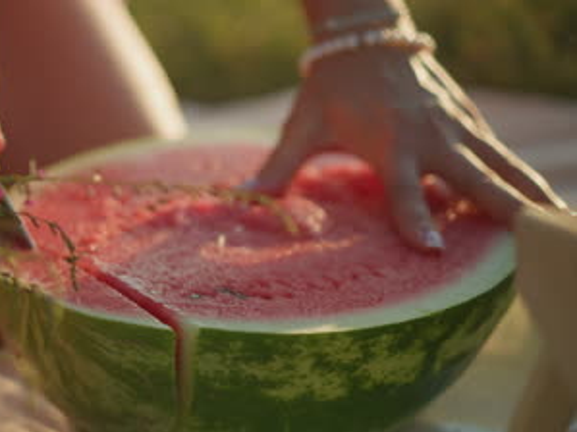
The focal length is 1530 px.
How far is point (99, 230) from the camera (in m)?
0.78
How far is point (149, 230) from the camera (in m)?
0.78
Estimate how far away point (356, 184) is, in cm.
83.2
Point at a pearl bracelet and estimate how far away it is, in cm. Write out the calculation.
Position in the image: (365, 43)
Opposite edges: (302, 54), (429, 35)
Size in pixels = √((429 − 302)² + (54 − 35)²) = 128 px
Physical size ≈ 6.8 cm
Distance = focal length × physical size / size in pixels = 1530 × 6.8 / 128 = 81.3 cm
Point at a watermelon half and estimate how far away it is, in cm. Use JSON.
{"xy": [244, 305], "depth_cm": 70.5}
